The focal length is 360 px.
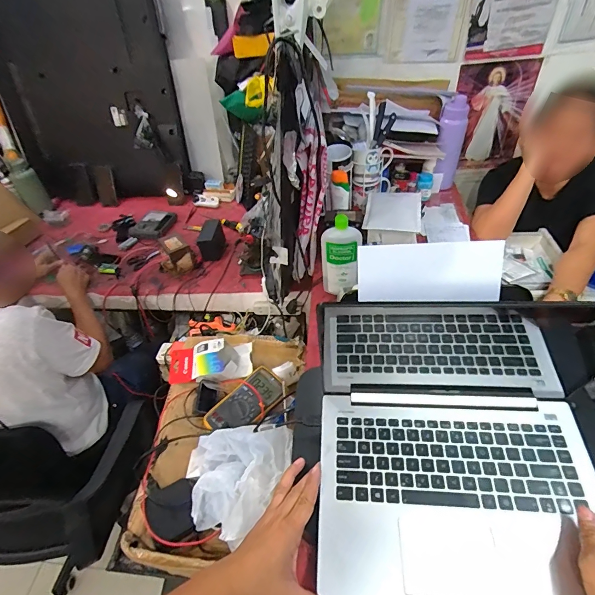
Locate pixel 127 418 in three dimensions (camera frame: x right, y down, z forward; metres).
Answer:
(-0.478, 0.341, 1.024)

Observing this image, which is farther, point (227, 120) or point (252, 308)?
point (227, 120)

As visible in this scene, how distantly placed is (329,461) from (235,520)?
200mm

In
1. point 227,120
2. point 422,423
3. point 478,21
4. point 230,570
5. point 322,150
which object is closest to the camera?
point 230,570

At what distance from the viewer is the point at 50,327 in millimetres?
900

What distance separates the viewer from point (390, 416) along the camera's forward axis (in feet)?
1.67

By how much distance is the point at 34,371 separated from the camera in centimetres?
88.4

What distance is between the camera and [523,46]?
102.9 cm

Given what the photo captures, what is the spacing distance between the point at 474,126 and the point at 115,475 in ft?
4.90

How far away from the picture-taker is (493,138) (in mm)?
1200

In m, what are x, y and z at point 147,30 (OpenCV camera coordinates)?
(-0.485, -0.863, 1.181)

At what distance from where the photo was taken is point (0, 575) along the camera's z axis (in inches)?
47.06

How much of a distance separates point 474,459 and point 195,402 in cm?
54.7

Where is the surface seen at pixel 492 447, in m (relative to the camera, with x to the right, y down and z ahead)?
(0.256, 0.196, 0.472)

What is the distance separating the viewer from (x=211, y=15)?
4.086 ft

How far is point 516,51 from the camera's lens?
3.406 feet

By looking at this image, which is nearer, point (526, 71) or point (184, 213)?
point (526, 71)

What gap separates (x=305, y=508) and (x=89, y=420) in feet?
2.82

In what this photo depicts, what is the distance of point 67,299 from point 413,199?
1.14 metres

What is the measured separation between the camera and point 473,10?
969 millimetres

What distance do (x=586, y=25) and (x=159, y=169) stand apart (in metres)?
1.51

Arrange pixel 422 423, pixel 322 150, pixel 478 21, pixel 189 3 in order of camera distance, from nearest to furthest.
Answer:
pixel 422 423 < pixel 322 150 < pixel 478 21 < pixel 189 3

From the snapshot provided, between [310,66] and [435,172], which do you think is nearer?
[310,66]
